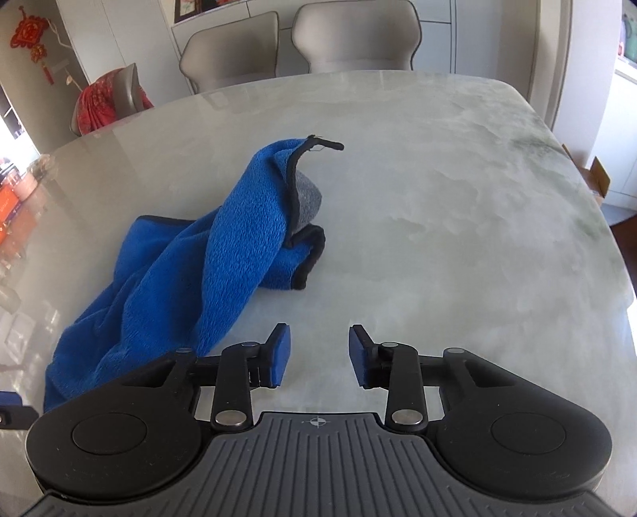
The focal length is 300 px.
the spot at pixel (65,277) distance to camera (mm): 278
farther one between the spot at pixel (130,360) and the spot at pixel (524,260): spot at pixel (524,260)
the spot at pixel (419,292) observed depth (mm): 197
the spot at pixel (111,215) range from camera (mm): 330
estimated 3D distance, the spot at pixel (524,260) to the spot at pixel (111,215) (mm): 468
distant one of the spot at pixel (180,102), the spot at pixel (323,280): spot at pixel (180,102)
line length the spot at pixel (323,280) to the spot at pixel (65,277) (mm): 333
